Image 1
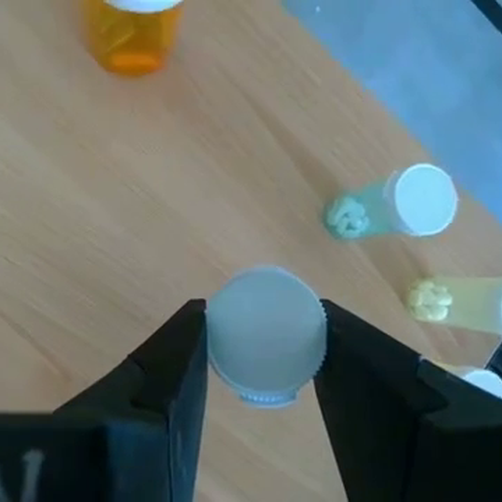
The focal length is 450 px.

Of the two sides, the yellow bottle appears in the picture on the left.
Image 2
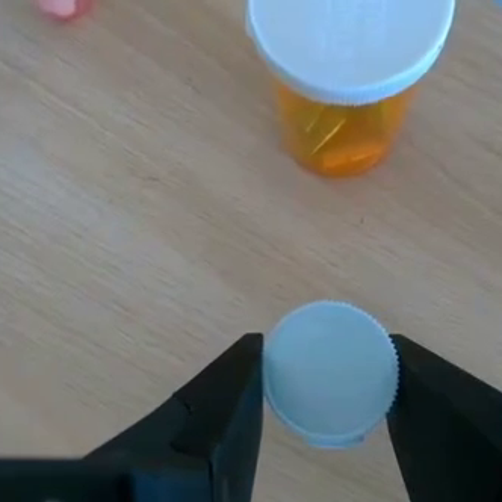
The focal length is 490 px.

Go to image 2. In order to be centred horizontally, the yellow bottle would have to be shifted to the left.
